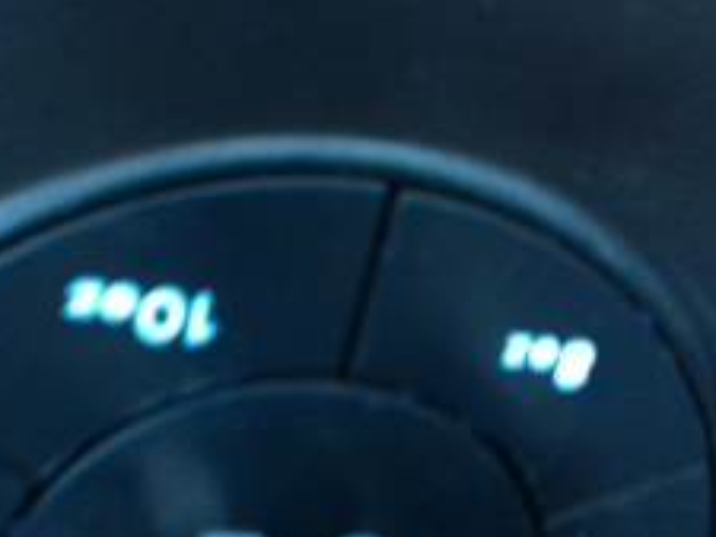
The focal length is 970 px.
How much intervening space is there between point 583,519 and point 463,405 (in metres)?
0.01

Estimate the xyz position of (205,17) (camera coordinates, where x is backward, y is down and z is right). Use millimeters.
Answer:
(-52, -13, -8)

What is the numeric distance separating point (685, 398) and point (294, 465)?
0.03 metres

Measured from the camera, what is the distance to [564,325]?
6.3 cm

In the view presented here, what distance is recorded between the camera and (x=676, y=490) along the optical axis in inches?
2.81

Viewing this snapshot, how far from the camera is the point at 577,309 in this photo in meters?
0.06

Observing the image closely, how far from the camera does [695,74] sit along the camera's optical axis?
0.06 metres

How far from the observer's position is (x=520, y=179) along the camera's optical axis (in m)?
0.06

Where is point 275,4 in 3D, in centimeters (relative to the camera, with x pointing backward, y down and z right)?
(-5.2, -1.4, -0.4)

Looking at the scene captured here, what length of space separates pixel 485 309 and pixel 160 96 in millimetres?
24

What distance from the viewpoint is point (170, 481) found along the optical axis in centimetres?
6.2

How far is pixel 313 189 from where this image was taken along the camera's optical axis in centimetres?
5.6

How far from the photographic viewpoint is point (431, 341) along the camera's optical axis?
0.06 m

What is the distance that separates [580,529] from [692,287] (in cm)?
2.0

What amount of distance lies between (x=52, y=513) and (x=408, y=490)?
0.91 inches

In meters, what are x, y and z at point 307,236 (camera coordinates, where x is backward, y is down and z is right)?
(-0.057, -0.002, -0.003)

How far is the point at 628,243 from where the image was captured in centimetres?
6.2
